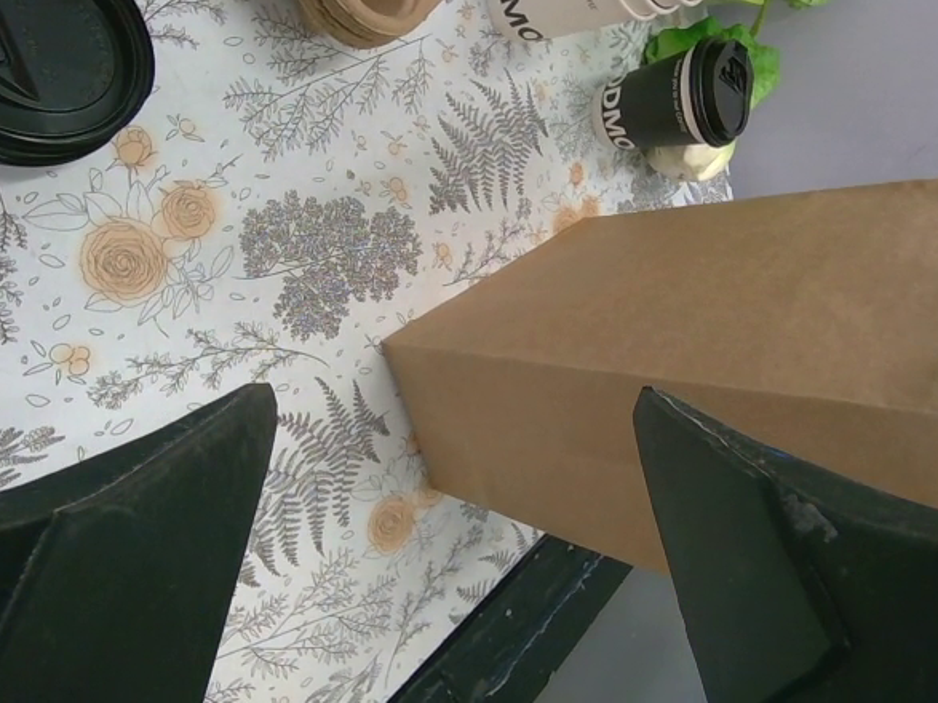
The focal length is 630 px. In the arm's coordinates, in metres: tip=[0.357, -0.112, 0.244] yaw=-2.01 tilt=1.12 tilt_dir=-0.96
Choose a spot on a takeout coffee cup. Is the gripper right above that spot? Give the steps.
Takeout coffee cup: pixel (684, 99)
Where the gripper would land: (130, 366)
Gap right in the image ≈ 0.378 m
Gap up in the image ≈ 0.210 m
Image right, in the arm's axes = (cos(yaw), sin(yaw)) = (cos(-2.01), sin(-2.01)) = (-0.425, -0.905)
Image up, in the arm's axes = (-sin(yaw), cos(yaw)) = (0.905, -0.425)
Move = gap right × image right + gap up × image up = 0.378 × (-0.425, -0.905) + 0.210 × (0.905, -0.425) = (0.029, -0.431) m
Goal = tip + move = (0.357, -0.112) + (0.029, -0.431) = (0.386, -0.543) m
Distance to move = √(0.029² + (-0.431)²) = 0.432 m
Lined up (within 0.02 m)? 0.432 ≥ 0.02, so no
